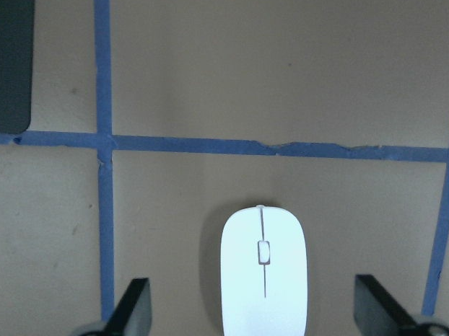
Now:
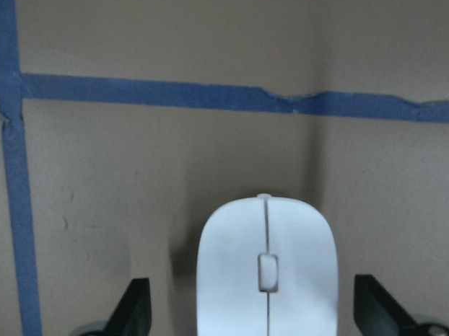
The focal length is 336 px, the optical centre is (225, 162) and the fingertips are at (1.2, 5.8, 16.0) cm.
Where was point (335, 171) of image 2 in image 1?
[303, 190]
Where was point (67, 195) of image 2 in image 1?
[137, 209]
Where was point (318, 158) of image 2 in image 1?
[292, 183]
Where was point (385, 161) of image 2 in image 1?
[333, 184]
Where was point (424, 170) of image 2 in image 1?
[358, 188]
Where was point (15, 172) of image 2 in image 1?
[105, 195]
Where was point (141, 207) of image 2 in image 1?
[183, 215]
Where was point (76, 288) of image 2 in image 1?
[139, 270]
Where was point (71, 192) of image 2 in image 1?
[139, 207]
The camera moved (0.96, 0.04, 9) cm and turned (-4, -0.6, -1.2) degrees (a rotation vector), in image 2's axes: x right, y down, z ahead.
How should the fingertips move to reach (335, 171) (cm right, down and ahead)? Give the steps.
Match in image 1: (303, 190)
Lens distortion: small
Corrected for the turn = (303, 190) rotated by (4, 0.6, 1.2) degrees = (306, 168)
Shift in x = 306 - 335 = -29 px
Pixels from centre = 306 - 225 = 81 px
Depth = (focal length · move right - pixels from centre · move ahead) / shift = (336 · 0.96 - 81 · 9) / (-29) = (322.56 - 729) / (-29) = -406.44 / (-29) = 14.0 cm
Right of the camera = (x - centre x) · depth / focal length = (335 - 225) · 14.0 / 336 = 4.6 cm
Down from the camera = (y - centre y) · depth / focal length = (171 - 162) · 14.0 / 336 = 0.4 cm
Offset = (right, down, depth) - fingertips = (4.6, 0.4, 14.0) - (1.2, 5.8, 16.0) = (3.4, -5.4, -2.0) cm
Would closing now pinch that exact spot? no
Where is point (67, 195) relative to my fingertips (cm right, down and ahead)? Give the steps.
Match in image 1: (137, 209)
Lens distortion: small
Corrected for the turn = (137, 209) rotated by (4, 0.6, 1.2) degrees = (141, 183)
Shift in x = 141 - 67 = 74 px
Pixels from centre = 141 - 225 = -84 px
Depth = (focal length · move right - pixels from centre · move ahead) / shift = (336 · 0.96 - (-84) · 9) / 74 = (322.56 - (-756)) / 74 = 1078.56 / 74 = 14.6 cm
Right of the camera = (x - centre x) · depth / focal length = (67 - 225) · 14.6 / 336 = -6.9 cm
Down from the camera = (y - centre y) · depth / focal length = (195 - 162) · 14.6 / 336 = 1.4 cm
Offset = (right, down, depth) - fingertips = (-6.9, 1.4, 14.6) - (1.2, 5.8, 16.0) = (-8.1, -4.4, -1.4) cm
Would closing now pinch that exact spot? no
